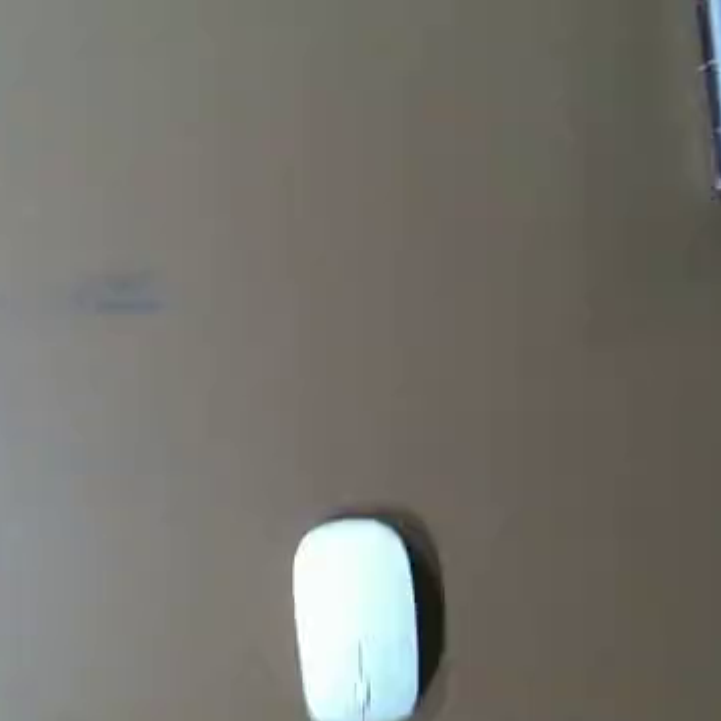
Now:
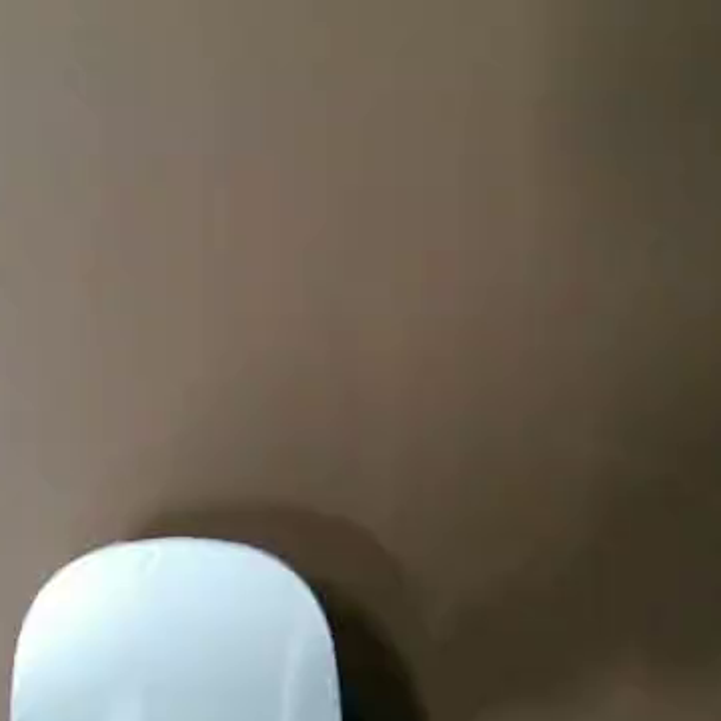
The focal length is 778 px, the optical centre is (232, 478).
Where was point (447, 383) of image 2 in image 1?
[449, 441]
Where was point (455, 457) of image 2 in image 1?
[453, 469]
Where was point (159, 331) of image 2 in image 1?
[335, 426]
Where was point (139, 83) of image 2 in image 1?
[326, 333]
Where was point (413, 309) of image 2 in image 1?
[434, 413]
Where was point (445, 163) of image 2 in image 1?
[446, 357]
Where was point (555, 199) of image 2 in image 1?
[489, 368]
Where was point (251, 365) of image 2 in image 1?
[371, 437]
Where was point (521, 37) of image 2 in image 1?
[474, 308]
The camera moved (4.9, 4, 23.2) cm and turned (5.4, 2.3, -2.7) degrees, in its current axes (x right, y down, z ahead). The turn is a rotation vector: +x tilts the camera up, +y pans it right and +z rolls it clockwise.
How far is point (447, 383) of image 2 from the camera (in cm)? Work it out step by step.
In image 1: (449, 441)
Lens distortion: small
With the camera's turn undone = (449, 441) rotated by (-5.4, -2.3, 2.7) degrees = (416, 524)
Disparity in y = 524 - 383 = 141 px
Pixels from centre = 524 - 478 = 46 px
Depth = (focal length · move down - pixels from centre · move ahead) / disparity = (778 · 4 - 46 · 23.2) / 141 = (3112 - 1067.2) / 141 = 2044.8 / 141 = 14.5 cm
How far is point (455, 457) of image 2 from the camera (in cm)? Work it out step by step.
In image 1: (453, 469)
Lens distortion: small
With the camera's turn undone = (453, 469) rotated by (-5.4, -2.3, 2.7) degrees = (419, 552)
Disparity in y = 552 - 457 = 95 px
Pixels from centre = 552 - 478 = 74 px
Depth = (focal length · move down - pixels from centre · move ahead) / disparity = (778 · 4 - 74 · 23.2) / 95 = (3112 - 1716.8) / 95 = 1395.2 / 95 = 14.7 cm
